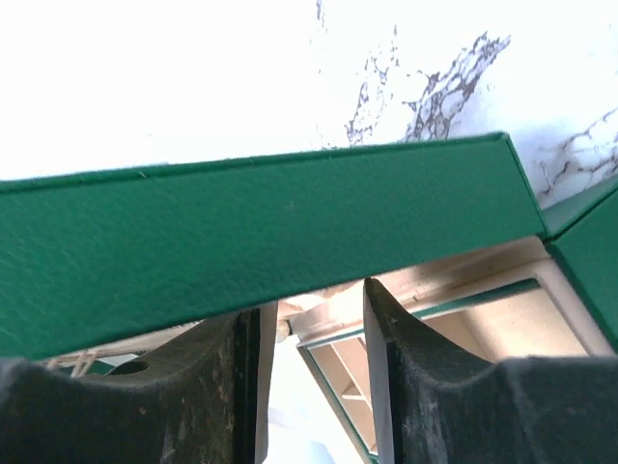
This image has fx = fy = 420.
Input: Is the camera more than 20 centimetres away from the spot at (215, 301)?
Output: no
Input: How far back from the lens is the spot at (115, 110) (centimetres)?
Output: I'd estimate 63.9 centimetres.
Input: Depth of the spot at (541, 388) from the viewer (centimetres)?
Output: 3.1 centimetres, roughly.
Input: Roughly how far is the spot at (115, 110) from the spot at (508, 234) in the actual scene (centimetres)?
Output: Looks like 66.0 centimetres.
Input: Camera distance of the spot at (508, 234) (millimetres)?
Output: I'd estimate 101 millimetres.
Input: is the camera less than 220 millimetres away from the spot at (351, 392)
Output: no
